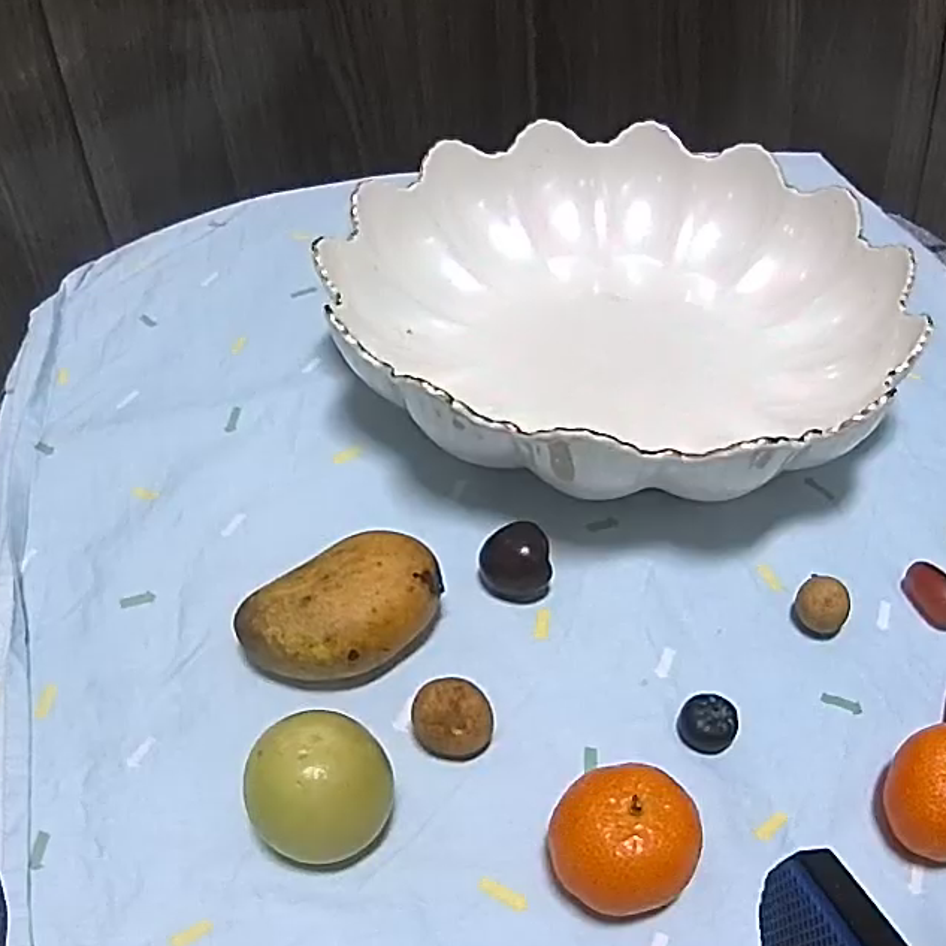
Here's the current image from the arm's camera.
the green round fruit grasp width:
5 centimeters.
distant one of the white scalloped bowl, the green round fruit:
The white scalloped bowl.
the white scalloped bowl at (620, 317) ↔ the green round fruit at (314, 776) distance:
31 centimeters.
